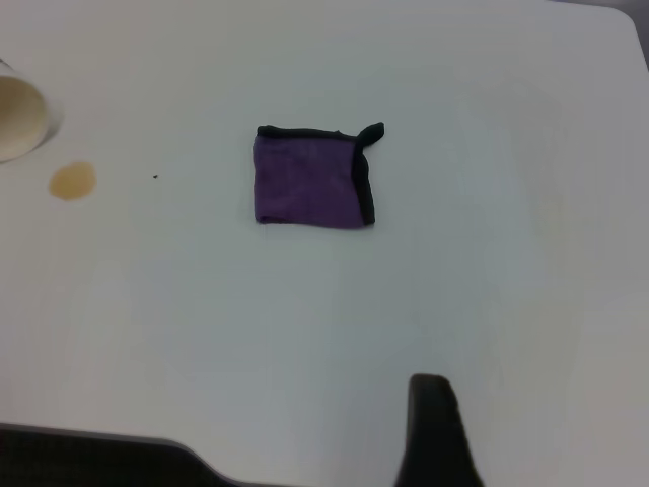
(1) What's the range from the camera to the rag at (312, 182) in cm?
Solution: About 58.8 centimeters
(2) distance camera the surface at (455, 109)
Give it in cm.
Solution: About 65.9 centimeters
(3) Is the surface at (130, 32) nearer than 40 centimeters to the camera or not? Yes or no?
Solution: No
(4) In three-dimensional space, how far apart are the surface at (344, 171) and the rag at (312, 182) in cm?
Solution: About 3.3 centimeters
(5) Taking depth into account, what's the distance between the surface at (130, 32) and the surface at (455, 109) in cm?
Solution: About 37.0 centimeters
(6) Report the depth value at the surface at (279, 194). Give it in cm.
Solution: About 57.9 centimeters
